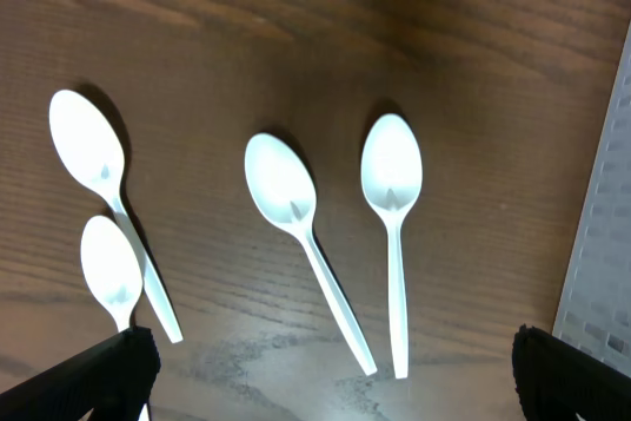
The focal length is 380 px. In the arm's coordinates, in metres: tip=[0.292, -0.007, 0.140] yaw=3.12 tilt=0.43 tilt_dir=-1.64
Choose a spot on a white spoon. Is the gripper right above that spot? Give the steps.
White spoon: at (108, 258)
Where the gripper would land: (324, 258)
Error right in the image ≈ -0.134 m
Error up in the image ≈ 0.000 m
Image right, in the arm's axes = (cos(yaw), sin(yaw)) = (cos(3.12), sin(3.12)) = (-1.000, 0.022)
Image up, in the arm's axes = (-sin(yaw), cos(yaw)) = (-0.022, -1.000)
Move = error right × image right + error up × image up = -0.134 × (-1.000, 0.022) + 0.000 × (-0.022, -1.000) = (0.134, -0.003) m
New position = tip + move = (0.292, -0.007) + (0.134, -0.003) = (0.426, -0.010) m
Length of the move = √(0.134² + (-0.003)²) = 0.134 m
Lined up (within 0.02 m)? 0.134 ≥ 0.02, so no
